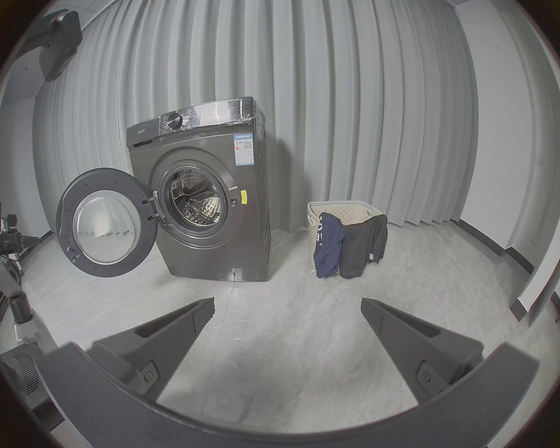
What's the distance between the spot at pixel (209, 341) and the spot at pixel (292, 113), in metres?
It's about 1.279 metres.
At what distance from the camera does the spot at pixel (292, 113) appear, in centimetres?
Around 86.7 centimetres.
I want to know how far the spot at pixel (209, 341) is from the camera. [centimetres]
Around 52.8 centimetres.
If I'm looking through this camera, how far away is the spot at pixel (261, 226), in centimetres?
It's about 68.5 centimetres away.
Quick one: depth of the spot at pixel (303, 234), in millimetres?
Roughly 1262 millimetres from the viewpoint.
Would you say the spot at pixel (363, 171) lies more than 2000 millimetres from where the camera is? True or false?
false
